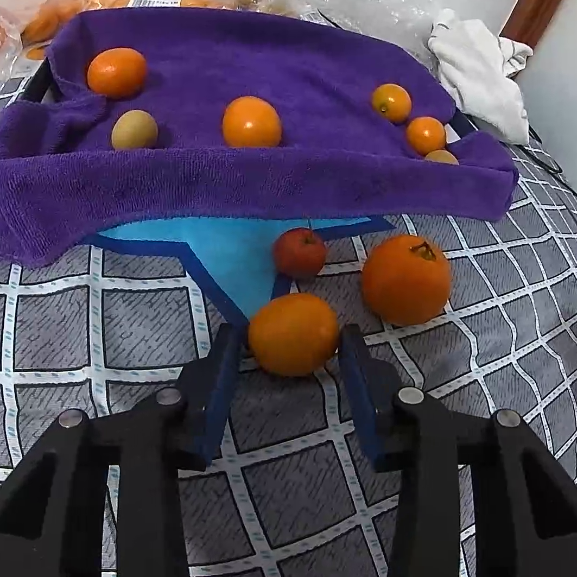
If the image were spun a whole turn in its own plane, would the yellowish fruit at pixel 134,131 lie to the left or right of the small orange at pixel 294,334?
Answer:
left
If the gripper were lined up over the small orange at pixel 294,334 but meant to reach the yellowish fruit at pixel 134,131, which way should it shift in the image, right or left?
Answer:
left
